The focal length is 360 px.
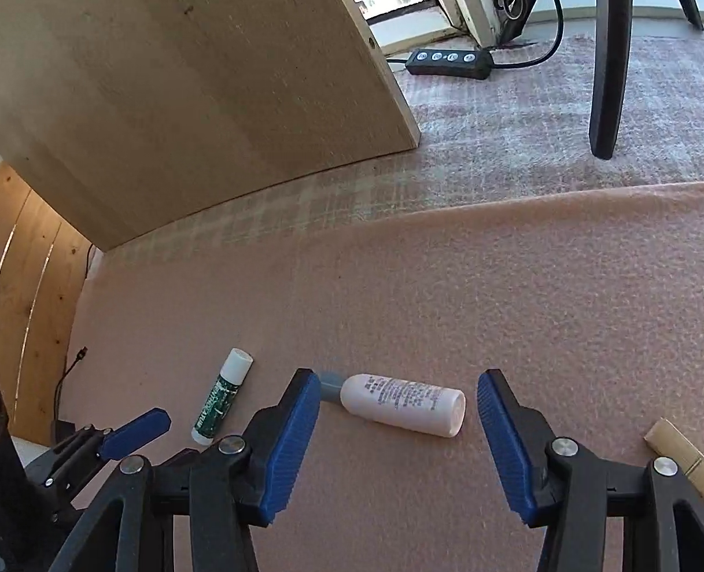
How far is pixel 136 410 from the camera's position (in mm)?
289

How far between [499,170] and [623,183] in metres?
0.07

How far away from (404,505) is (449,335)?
84 millimetres

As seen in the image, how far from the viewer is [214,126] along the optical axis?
9.14 inches

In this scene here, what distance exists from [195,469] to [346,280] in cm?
14.6

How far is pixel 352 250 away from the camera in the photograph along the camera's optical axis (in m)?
0.21

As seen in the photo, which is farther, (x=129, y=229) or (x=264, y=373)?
(x=129, y=229)

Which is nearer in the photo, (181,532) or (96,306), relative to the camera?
(181,532)

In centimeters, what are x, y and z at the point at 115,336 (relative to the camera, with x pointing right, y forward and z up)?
(-29.1, 36.4, -6.1)

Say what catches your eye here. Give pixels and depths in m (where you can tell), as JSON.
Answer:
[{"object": "tripod leg", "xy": [609, 22], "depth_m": 0.099}, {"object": "black cable switch", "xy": [450, 63]}, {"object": "wooden clothespin", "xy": [693, 468]}, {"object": "small pale pink bottle", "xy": [404, 402], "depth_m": 0.141}]

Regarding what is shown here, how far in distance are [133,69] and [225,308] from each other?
0.650ft

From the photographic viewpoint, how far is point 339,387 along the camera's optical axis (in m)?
0.17

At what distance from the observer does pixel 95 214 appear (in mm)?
393

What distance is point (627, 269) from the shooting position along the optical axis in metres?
0.12

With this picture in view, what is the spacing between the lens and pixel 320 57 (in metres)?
0.17

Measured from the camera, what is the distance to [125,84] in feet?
0.67

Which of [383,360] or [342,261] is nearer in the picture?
[383,360]

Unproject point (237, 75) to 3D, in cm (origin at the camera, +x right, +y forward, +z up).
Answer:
(-7.7, 19.0, 13.2)
